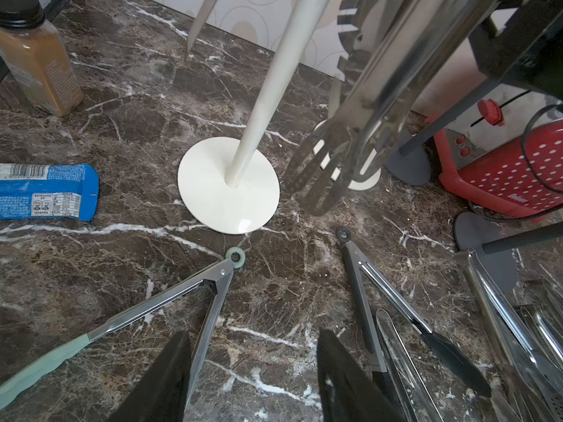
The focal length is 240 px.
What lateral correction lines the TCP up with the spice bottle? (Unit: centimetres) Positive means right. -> -21.1
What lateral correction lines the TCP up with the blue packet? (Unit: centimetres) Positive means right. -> -23.3
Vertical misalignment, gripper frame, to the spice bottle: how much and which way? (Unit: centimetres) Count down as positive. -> -10.5
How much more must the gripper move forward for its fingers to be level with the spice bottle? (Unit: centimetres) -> 20.1
